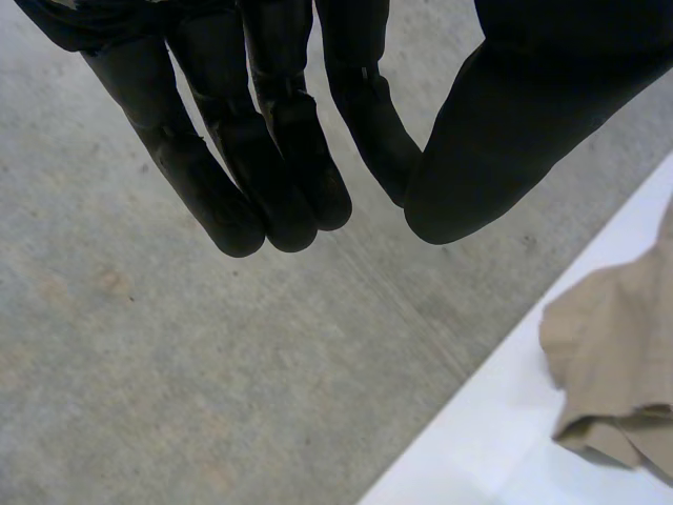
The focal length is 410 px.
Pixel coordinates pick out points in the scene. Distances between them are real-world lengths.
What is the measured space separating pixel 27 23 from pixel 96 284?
32.9cm

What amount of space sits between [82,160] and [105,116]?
0.203 ft

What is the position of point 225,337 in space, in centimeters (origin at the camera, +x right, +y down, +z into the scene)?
(-13.7, 9.9, 50.5)

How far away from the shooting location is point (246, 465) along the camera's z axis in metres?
0.49

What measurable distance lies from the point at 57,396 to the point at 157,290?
0.512 feet

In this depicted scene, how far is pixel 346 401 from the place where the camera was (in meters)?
0.53

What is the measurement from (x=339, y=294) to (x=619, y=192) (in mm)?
493

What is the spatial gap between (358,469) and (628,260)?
44.0 cm

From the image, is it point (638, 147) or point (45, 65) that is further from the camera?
point (638, 147)

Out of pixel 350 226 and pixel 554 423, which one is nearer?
pixel 554 423

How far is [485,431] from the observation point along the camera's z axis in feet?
1.57

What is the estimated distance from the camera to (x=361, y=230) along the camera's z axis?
0.56m

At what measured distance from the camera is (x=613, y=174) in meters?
0.66

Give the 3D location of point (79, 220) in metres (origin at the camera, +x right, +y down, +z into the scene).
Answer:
(-0.305, -0.042, 0.484)

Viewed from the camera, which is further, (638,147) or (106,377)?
(638,147)

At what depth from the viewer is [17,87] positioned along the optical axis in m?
0.48

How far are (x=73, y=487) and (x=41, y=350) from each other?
0.16 meters

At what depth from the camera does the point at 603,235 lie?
62.8 cm

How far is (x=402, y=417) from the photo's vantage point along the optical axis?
539mm

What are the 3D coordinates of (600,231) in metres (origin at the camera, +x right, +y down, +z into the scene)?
(0.411, -0.038, 0.640)

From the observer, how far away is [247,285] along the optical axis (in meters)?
0.52
